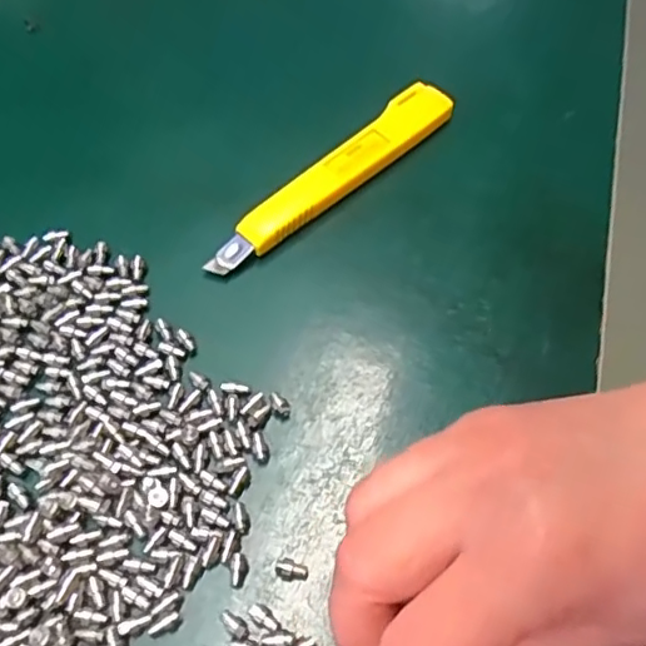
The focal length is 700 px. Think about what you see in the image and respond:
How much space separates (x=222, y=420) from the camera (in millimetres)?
243

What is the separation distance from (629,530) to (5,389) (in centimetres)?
20.6

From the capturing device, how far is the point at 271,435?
24.6 cm

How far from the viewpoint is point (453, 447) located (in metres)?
0.185

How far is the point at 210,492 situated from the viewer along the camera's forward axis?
0.756 ft

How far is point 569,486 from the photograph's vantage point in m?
0.165

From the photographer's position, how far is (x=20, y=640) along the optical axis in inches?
8.13

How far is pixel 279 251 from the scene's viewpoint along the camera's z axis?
0.939ft

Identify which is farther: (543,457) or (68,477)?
(68,477)

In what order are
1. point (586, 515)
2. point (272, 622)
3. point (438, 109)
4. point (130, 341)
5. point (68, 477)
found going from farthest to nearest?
point (438, 109), point (130, 341), point (68, 477), point (272, 622), point (586, 515)

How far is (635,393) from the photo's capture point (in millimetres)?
201

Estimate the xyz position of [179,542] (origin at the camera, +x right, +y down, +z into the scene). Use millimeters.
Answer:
(-46, 70, 222)

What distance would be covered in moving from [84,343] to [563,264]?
0.188 meters

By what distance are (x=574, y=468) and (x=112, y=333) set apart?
17.1 cm

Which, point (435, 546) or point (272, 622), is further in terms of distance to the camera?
point (272, 622)

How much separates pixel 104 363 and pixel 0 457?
0.046 m

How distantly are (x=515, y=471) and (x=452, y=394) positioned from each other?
3.25 inches

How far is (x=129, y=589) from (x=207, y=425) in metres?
0.058

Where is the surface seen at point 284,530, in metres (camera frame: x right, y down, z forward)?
(-0.012, 0.068, 0.228)

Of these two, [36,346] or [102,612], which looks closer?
[102,612]

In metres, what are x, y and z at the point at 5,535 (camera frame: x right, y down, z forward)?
(-0.101, 0.068, 0.224)

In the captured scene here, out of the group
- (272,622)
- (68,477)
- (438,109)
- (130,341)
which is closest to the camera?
(272,622)

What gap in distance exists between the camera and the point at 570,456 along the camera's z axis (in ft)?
0.566
